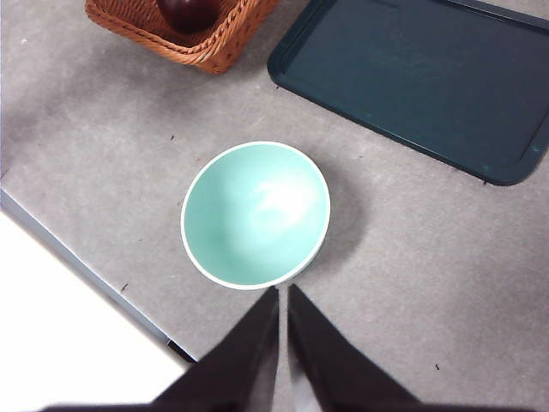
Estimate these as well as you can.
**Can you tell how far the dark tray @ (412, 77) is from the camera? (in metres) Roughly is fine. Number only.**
0.36

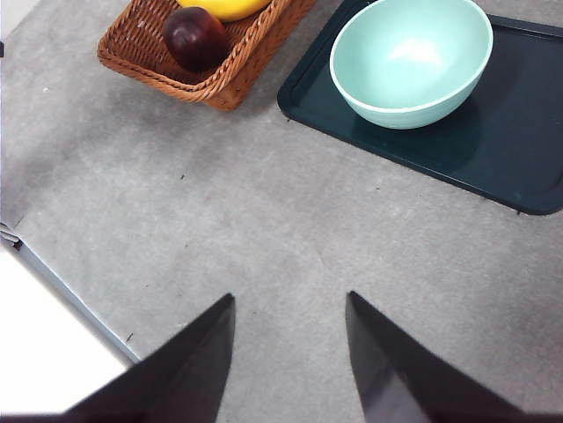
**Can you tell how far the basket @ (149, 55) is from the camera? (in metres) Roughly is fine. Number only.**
0.47

